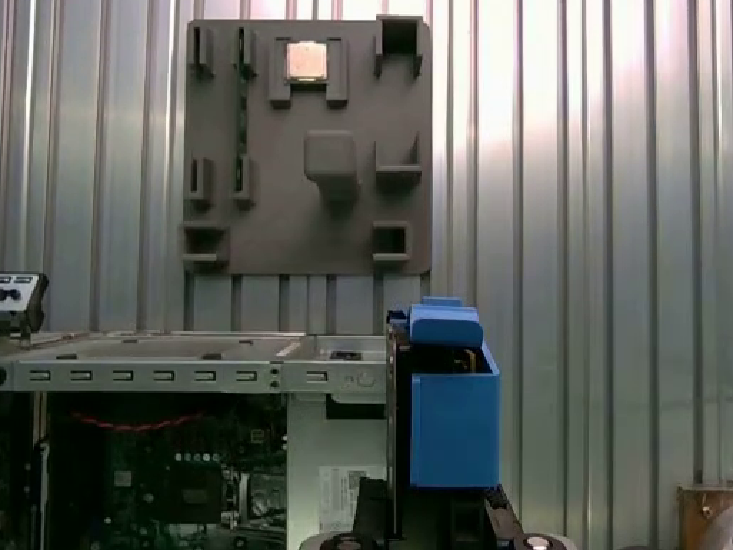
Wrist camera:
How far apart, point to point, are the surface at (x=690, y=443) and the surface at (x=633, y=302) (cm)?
13.2 centimeters
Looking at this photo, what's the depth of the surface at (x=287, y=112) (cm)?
47.5 centimeters
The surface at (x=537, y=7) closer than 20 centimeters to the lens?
No
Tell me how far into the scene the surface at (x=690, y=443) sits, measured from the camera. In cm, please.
47.1 centimeters
